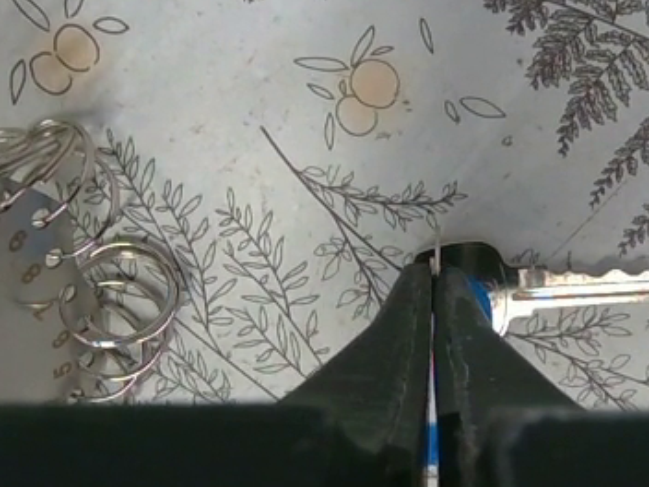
Question: What's nearer the camera in this picture, the spot at pixel (x=139, y=484) or the spot at pixel (x=211, y=43)?
Answer: the spot at pixel (x=139, y=484)

Question: What's the depth to the spot at pixel (x=69, y=152), in centimeters? A rough figure will do.
Answer: 16 centimeters

Question: Let me know the depth of the spot at pixel (x=301, y=242). (Unit: centimeters) A rough figure will do.
Answer: 16 centimeters

Question: quick q: the spot at pixel (x=614, y=235) under 30 centimeters from the cam? (yes/no)
Answer: yes

